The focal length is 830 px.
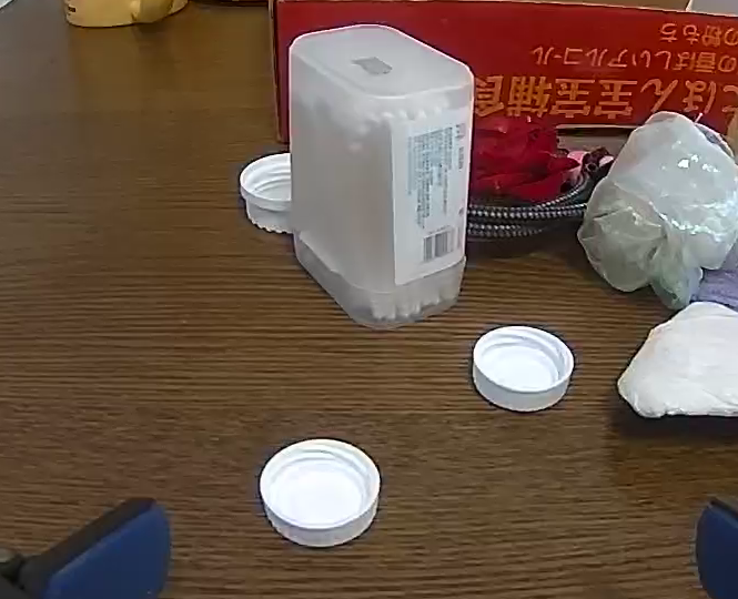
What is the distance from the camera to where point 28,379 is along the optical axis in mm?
250

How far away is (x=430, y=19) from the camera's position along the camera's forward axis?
35.1 cm

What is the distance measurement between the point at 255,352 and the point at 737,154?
20.0cm

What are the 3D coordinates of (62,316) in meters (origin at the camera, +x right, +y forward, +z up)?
(-0.108, 0.278, -0.006)

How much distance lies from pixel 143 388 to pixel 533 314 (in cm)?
13.1

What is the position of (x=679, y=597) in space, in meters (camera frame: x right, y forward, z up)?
(0.075, 0.184, -0.074)

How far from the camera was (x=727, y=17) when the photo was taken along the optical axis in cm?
35.9

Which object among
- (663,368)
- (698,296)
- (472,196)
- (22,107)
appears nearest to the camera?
(663,368)

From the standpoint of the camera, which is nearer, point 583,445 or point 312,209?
point 583,445

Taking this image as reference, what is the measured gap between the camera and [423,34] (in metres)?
0.355

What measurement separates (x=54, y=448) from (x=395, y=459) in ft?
0.324

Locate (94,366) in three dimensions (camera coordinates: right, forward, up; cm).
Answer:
(-8.8, 25.7, -2.1)

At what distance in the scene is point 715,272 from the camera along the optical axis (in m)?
0.275

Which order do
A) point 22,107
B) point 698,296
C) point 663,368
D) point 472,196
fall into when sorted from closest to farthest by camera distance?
1. point 663,368
2. point 698,296
3. point 472,196
4. point 22,107

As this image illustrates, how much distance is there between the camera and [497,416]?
239 millimetres

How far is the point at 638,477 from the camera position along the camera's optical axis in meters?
0.218

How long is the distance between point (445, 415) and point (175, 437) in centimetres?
7.8

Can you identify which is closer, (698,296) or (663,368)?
(663,368)

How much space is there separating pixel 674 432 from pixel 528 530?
2.34 inches

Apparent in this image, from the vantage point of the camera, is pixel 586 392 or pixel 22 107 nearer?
pixel 586 392

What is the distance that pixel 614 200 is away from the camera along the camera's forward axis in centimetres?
27.3

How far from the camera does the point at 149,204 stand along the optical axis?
1.118ft

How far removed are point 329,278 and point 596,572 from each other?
135 mm
